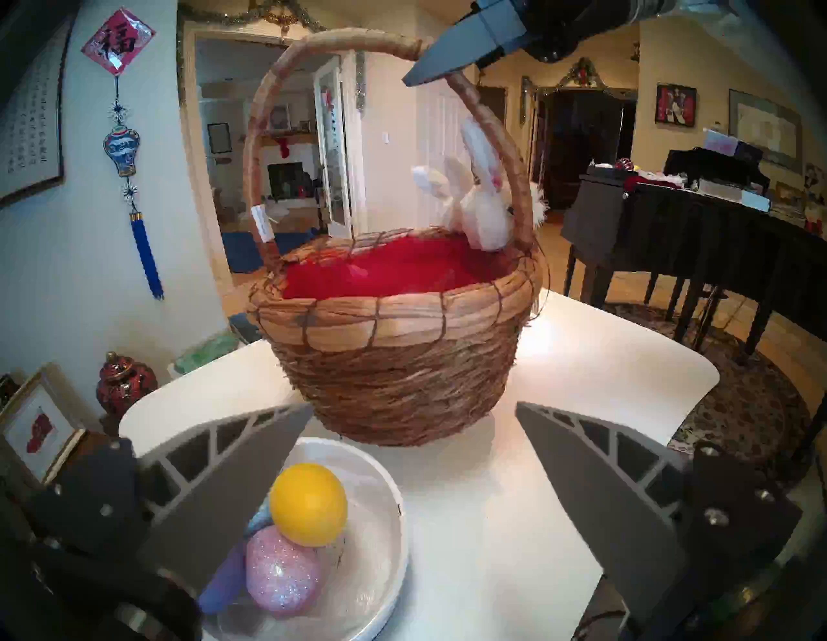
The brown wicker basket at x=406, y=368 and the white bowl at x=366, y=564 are 12.5cm apart.
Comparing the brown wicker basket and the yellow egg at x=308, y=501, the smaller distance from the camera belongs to the yellow egg.
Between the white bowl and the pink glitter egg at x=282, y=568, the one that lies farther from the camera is the white bowl.
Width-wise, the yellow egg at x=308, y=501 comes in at 4.1cm.
